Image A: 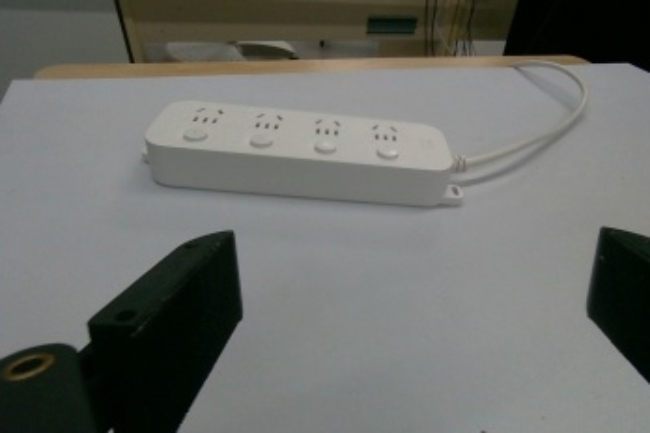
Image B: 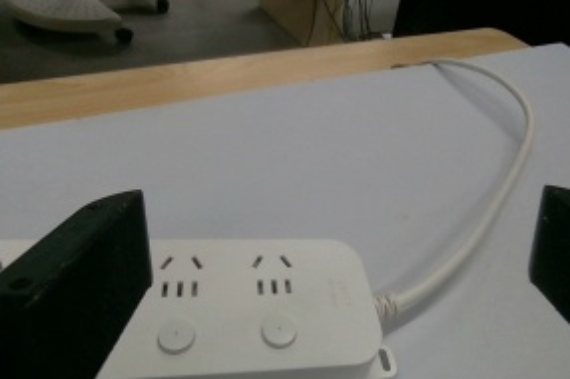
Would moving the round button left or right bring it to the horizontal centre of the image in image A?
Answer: right
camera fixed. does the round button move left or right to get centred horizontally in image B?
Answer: right
